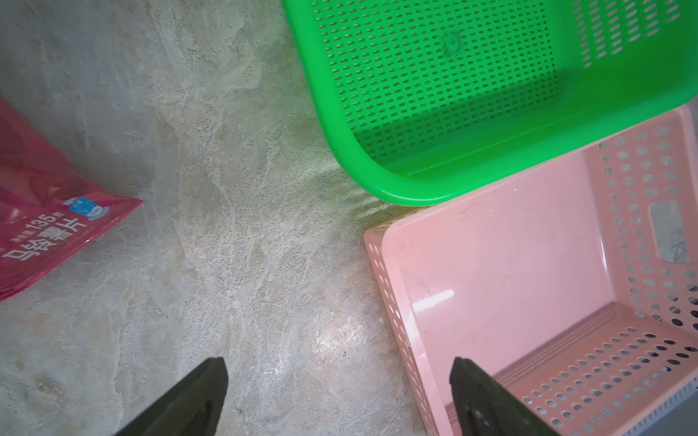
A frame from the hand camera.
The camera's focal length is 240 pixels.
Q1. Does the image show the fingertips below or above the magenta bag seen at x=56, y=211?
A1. The fingertips appear below the magenta bag seen at x=56, y=211 in the image.

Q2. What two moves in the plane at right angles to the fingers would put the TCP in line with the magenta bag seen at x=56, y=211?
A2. I'd say 7in to the left and 1in up.

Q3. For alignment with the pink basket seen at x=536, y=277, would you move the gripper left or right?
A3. right

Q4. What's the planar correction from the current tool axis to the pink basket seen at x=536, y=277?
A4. Move 9in to the right and 4in down.

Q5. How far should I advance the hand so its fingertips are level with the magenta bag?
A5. Around 3in forward.

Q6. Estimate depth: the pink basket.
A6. It's roughly 12in from the lens.

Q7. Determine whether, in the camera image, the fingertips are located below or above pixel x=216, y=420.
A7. In the camera image, the fingertips are above pixel x=216, y=420.

